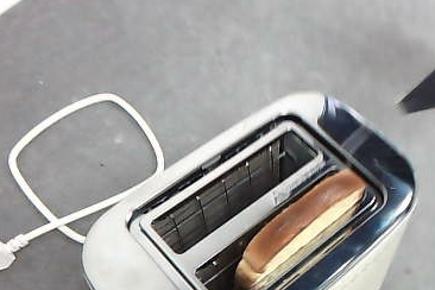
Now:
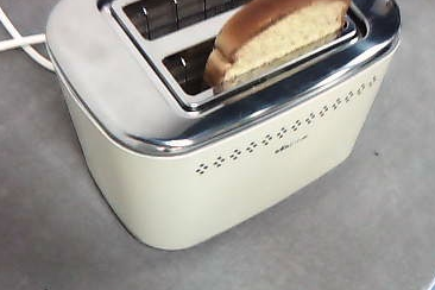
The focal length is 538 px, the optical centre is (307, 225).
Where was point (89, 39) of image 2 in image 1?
[123, 264]
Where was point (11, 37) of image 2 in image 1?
[47, 221]
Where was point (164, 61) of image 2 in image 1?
[197, 272]
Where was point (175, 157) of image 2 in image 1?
out of view
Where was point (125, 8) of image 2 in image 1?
[153, 223]
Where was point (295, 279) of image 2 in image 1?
out of view
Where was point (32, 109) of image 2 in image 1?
[73, 288]
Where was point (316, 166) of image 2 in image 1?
out of view
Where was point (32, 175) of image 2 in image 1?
out of view
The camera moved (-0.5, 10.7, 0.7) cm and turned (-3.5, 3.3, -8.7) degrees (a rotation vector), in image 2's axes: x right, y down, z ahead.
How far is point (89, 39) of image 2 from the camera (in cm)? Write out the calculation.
Same point in image 1: (123, 264)
Lens distortion: small
With the camera's turn undone = (123, 264) rotated by (3.5, -3.3, 8.7) degrees = (87, 200)
Disparity in y = 200 − 39 = 161 px
Pixels from centre = 200 − 225 = -25 px
Depth = (focal length × move down − pixels from centre × move ahead) / disparity = (538 × 10.7 − (-25) × 0.7) / 161 = (5756.6 − (-17.5)) / 161 = 5774.1 / 161 = 35.9 cm
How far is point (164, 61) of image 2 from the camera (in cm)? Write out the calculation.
Same point in image 1: (197, 272)
Lens distortion: small
With the camera's turn undone = (197, 272) rotated by (3.5, -3.3, 8.7) degrees = (161, 220)
Disparity in y = 220 − 61 = 159 px
Pixels from centre = 220 − 225 = -5 px
Depth = (focal length × move down − pixels from centre × move ahead) / disparity = (538 × 10.7 − (-5) × 0.7) / 159 = (5756.6 − (-3.5)) / 159 = 5760.1 / 159 = 36.2 cm
